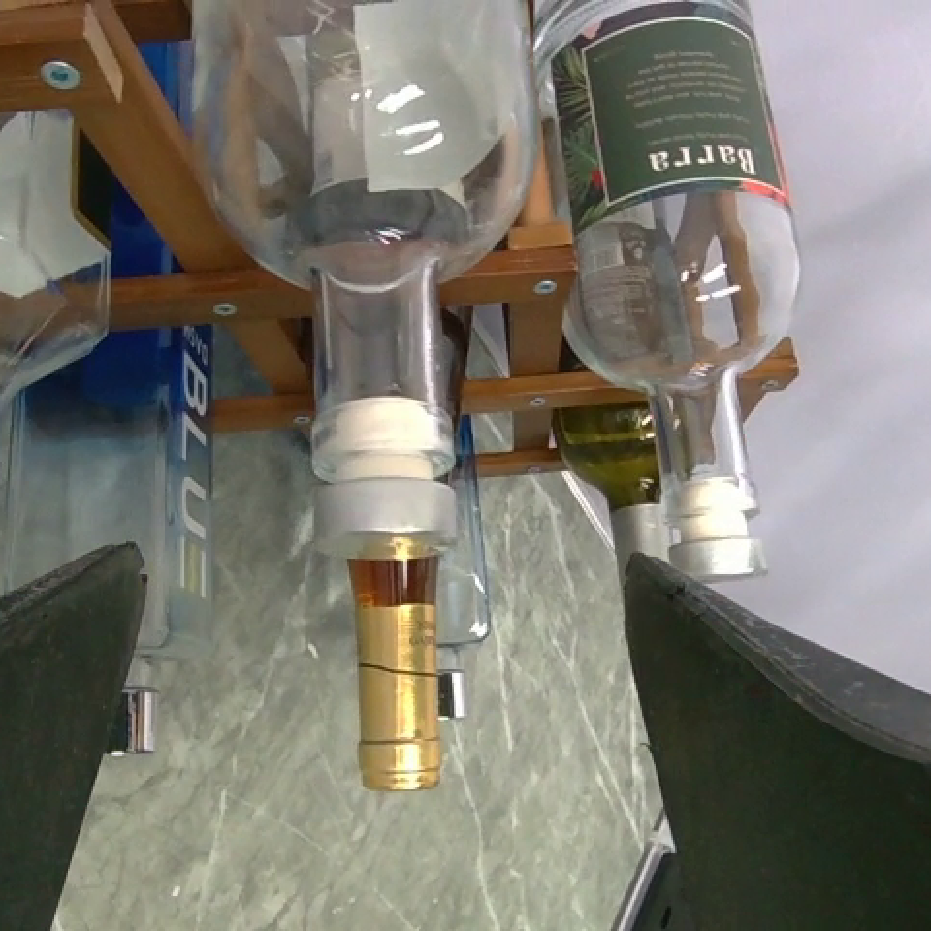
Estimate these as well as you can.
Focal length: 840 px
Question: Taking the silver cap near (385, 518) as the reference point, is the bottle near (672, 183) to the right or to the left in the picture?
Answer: Right

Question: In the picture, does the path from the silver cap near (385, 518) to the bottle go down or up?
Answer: Up

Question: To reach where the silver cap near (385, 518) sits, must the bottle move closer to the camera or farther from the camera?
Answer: Closer

